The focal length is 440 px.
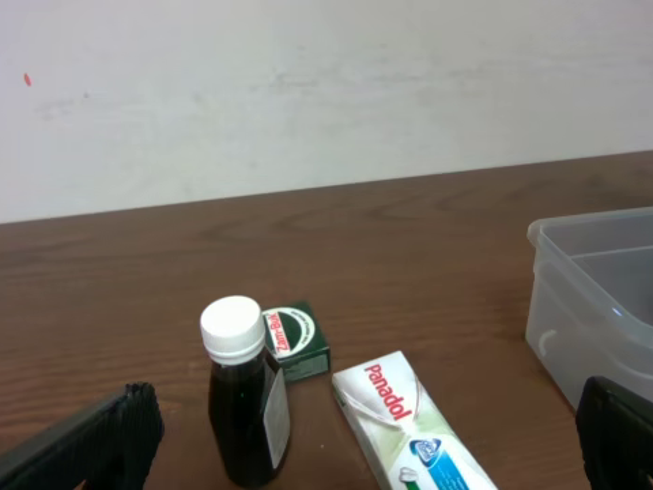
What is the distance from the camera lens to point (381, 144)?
2.003ft

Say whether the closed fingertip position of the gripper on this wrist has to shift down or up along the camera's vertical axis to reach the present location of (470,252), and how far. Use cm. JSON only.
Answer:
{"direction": "up", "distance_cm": 2.6}

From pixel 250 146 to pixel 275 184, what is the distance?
0.201 ft

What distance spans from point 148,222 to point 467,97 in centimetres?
45.1

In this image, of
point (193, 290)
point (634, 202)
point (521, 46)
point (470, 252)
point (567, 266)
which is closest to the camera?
point (567, 266)

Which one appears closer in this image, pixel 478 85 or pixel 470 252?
pixel 470 252

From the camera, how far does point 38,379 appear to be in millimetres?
342

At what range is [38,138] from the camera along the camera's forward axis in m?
0.54

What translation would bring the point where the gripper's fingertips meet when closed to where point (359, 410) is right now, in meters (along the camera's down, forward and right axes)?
(0.064, 0.166, 0.014)

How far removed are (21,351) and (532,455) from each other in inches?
15.31

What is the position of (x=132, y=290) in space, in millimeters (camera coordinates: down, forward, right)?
(44, 436, -184)

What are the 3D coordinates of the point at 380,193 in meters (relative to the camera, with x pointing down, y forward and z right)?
(-0.070, 0.602, 0.074)

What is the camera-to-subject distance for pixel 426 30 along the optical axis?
1.794 ft

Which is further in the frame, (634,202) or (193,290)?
(634,202)

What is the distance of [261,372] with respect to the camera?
0.23 meters

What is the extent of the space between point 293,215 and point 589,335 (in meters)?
0.38

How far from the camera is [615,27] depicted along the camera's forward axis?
581 mm

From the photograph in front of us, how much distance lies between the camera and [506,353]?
33.0 cm

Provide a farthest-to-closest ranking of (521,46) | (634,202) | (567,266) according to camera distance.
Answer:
(521,46), (634,202), (567,266)

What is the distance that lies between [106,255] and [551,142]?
2.050 feet

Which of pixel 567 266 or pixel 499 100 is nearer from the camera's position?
pixel 567 266

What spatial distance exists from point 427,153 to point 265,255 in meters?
0.29

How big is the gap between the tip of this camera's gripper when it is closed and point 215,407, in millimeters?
152

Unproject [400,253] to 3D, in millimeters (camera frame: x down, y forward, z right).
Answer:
(9, 465, 79)

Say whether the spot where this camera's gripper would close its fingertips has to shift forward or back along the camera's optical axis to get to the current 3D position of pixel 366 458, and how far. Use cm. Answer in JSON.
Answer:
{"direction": "forward", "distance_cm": 16.9}

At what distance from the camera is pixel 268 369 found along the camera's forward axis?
0.23 meters

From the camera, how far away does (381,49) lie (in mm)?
551
